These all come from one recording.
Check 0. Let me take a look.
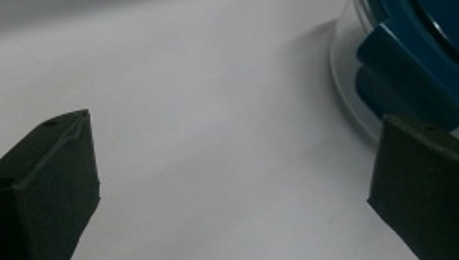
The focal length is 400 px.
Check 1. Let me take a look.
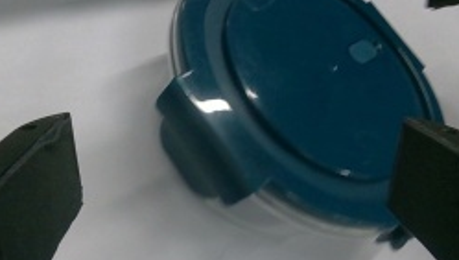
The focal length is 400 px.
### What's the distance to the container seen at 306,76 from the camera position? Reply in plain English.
The depth of the container seen at 306,76 is 17.2 cm.

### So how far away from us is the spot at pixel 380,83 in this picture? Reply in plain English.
The camera's distance to the spot at pixel 380,83 comes out to 19.7 cm.

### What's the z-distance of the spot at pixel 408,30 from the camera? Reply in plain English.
The spot at pixel 408,30 lies at roughly 41.4 cm from the camera.

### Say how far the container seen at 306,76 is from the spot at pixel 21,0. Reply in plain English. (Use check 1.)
A string stretched from the container seen at 306,76 to the spot at pixel 21,0 would measure 15.5 cm.

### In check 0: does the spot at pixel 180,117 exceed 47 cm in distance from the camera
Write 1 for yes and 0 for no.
0

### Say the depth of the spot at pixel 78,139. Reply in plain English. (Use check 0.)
The spot at pixel 78,139 appears at a camera distance of 9.3 cm.

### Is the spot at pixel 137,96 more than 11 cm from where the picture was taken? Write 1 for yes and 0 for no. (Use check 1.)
1

